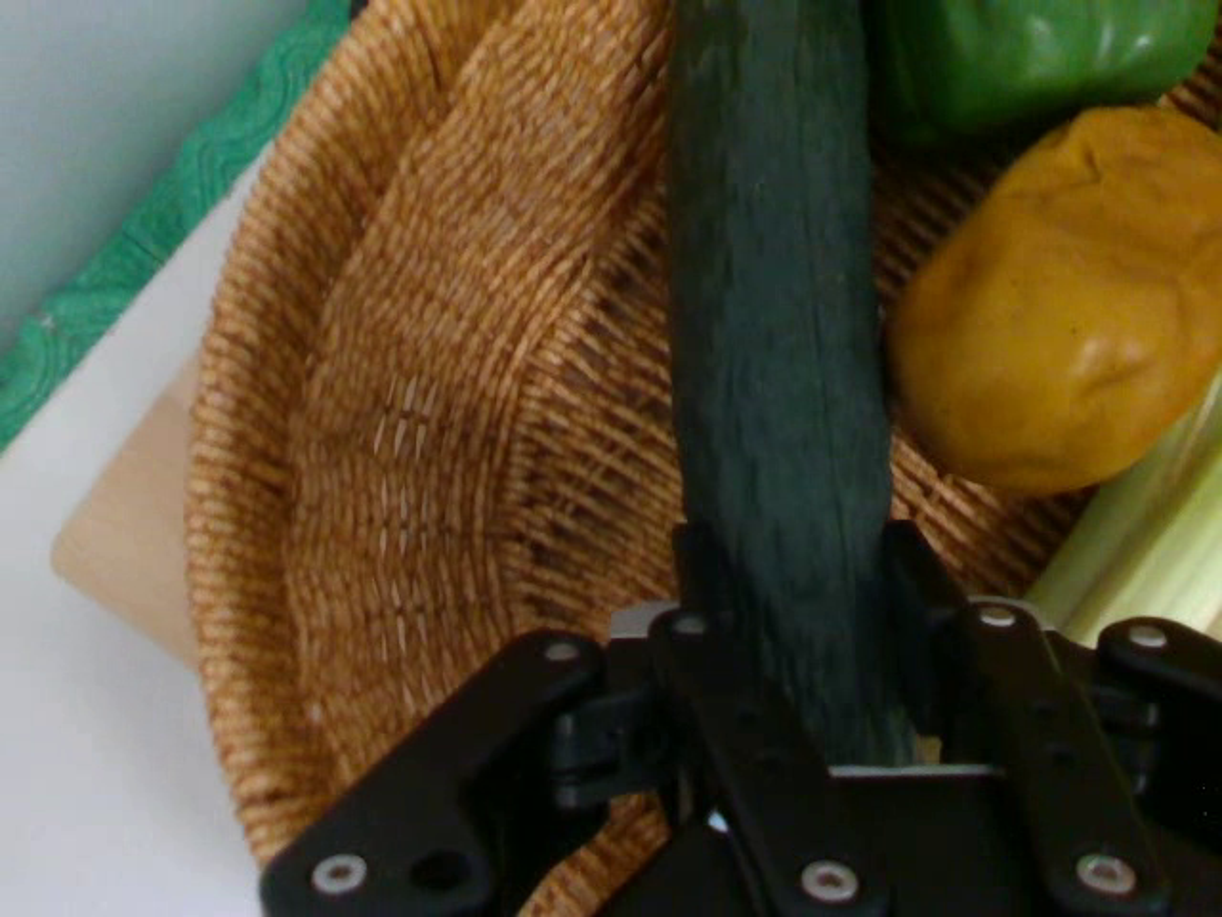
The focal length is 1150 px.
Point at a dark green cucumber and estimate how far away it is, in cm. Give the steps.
Pixel: (774, 365)
Endpoints: (674, 389), (880, 373)
Span in the image = √((880 - 674)² + (389 - 373)²) = 207 px
Real span ≈ 3.6 cm
Distance = focal length · real span / span in the image = 1150 · 3.6 / 207 = 20.0 cm
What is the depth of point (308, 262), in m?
0.205
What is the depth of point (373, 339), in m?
0.227
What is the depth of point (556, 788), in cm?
14.2
